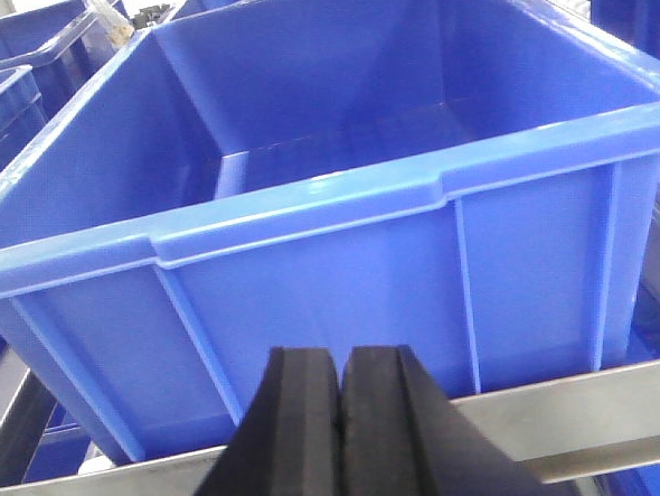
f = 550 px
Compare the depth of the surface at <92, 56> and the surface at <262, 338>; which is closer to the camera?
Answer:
the surface at <262, 338>
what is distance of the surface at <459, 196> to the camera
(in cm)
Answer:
23.5 centimeters
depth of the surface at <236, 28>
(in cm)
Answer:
62.4 centimeters
